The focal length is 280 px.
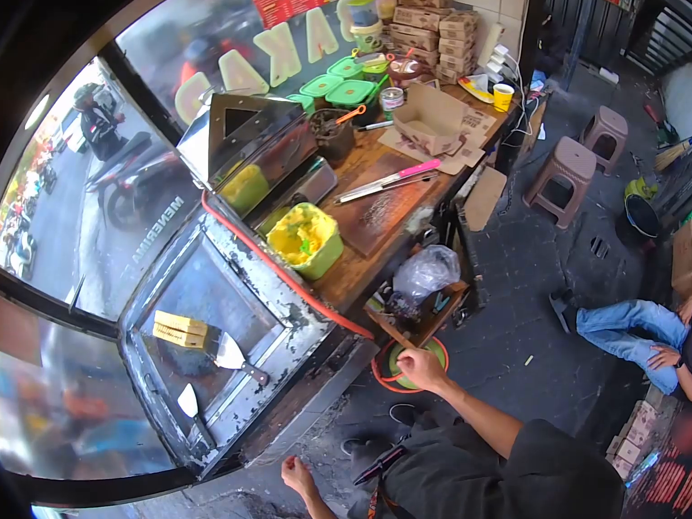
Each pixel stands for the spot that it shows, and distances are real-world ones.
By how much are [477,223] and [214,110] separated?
1054 millimetres

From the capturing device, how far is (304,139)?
33.43 inches

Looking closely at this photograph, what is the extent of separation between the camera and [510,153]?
1.183 meters

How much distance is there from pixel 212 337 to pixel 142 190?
176.2cm

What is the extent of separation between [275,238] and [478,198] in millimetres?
916

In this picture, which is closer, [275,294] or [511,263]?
[275,294]

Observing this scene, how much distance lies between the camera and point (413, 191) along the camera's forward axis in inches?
28.45

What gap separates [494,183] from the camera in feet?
3.629

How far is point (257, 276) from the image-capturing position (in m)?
0.763

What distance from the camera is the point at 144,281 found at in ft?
2.936

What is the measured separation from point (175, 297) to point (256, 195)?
18.80 inches

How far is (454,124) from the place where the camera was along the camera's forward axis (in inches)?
27.21

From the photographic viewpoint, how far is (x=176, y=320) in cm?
71.8

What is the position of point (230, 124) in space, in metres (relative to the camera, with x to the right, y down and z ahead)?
(-0.278, -0.312, 0.559)

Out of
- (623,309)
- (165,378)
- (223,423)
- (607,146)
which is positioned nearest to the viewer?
(223,423)

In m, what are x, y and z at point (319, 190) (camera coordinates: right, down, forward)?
(-0.078, -0.193, 0.772)

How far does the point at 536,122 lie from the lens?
1.144 m

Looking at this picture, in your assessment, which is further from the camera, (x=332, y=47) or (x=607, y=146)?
(x=607, y=146)

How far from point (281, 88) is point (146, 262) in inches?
33.19

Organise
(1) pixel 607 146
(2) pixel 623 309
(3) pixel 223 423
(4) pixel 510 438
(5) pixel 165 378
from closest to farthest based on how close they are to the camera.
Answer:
(4) pixel 510 438 → (3) pixel 223 423 → (5) pixel 165 378 → (2) pixel 623 309 → (1) pixel 607 146

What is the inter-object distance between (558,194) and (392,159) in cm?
152.2

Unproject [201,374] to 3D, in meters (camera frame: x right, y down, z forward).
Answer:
(-0.441, 0.338, 0.704)

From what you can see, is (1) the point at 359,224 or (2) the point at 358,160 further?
(2) the point at 358,160
